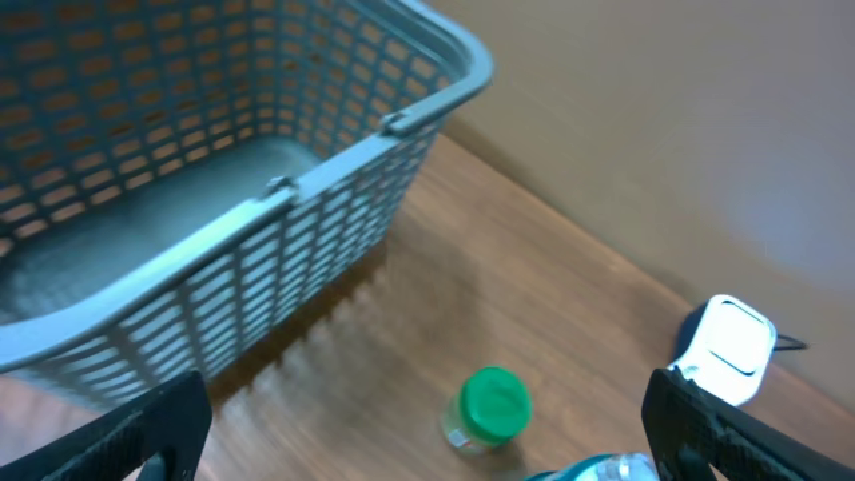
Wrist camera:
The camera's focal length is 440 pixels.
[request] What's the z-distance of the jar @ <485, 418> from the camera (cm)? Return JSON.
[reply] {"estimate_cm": 39.1}
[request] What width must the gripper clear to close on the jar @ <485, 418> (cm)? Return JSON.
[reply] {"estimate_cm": 6.2}
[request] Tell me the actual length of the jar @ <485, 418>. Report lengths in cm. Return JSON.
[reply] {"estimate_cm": 9.3}
